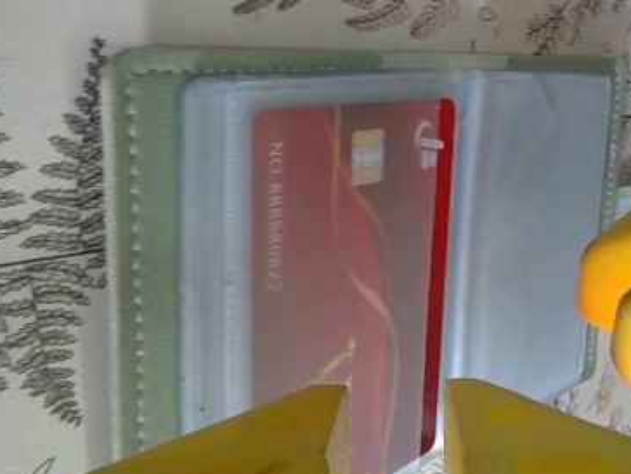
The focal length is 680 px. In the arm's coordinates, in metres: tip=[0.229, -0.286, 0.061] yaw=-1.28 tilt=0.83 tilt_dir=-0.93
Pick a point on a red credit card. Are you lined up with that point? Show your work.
Red credit card: at (344, 271)
Going straight down, the gripper lands at: (247, 337)
Error right in the image ≈ 0.023 m
Error up in the image ≈ 0.006 m
Image right, in the arm's axes = (cos(yaw), sin(yaw)) = (cos(-1.28), sin(-1.28)) = (0.287, -0.958)
Image up, in the arm's axes = (-sin(yaw), cos(yaw)) = (0.958, 0.287)
Move = error right × image right + error up × image up = 0.023 × (0.287, -0.958) + 0.006 × (0.958, 0.287) = (0.012, -0.020) m
New position = tip + move = (0.229, -0.286) + (0.012, -0.020) = (0.241, -0.306) m
Length of the move = √(0.012² + (-0.020)²) = 0.023 m
Lined up (within 0.02 m)? 0.023 ≥ 0.02, so no
